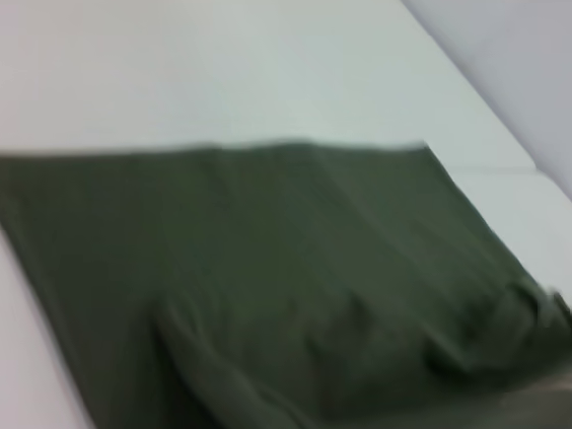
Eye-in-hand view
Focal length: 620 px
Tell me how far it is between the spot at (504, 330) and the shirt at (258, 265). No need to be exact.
25 centimeters

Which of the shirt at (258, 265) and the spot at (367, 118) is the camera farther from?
The spot at (367, 118)

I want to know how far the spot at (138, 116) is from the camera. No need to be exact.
47 centimeters

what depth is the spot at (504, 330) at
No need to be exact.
55 centimeters

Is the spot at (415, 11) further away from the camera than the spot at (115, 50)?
Yes

